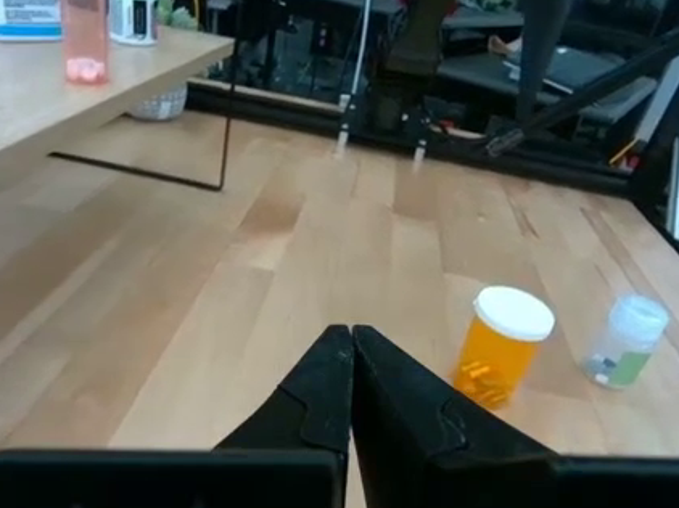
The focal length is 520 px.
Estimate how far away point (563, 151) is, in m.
0.773
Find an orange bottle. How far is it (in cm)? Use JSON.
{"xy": [512, 325], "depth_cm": 30.7}
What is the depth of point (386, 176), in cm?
67.8
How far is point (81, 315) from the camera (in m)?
0.369
